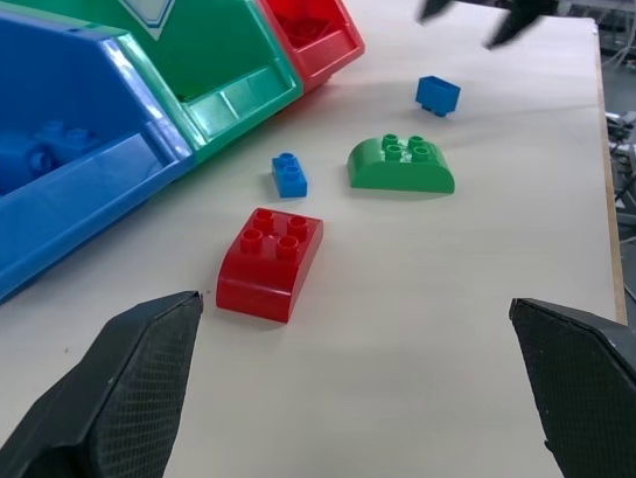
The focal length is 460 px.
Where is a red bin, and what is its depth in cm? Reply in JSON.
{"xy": [315, 28], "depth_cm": 37.8}
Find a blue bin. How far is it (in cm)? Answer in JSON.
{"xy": [61, 130], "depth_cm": 23.1}
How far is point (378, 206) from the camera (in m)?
0.26
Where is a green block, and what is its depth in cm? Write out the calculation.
Position in the image: (383, 163)
Edge pixels: (349, 159), (446, 165)
Size in the image = √((446 - 349)² + (165 - 159)²) = 97 px
Actual size ≈ 5.7 cm
Distance from the camera = focal length · actual size / size in the image = 460 · 5.7 / 97 = 27.0 cm
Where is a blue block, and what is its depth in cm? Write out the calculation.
Position in the image: (437, 97)
Edge pixels: (418, 87), (456, 105)
Size in the image = √((456 - 418)² + (105 - 87)²) = 42 px
Actual size ≈ 3.4 cm
Distance from the camera = focal length · actual size / size in the image = 460 · 3.4 / 42 = 37.2 cm
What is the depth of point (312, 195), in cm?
26.5
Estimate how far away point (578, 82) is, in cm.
44.1
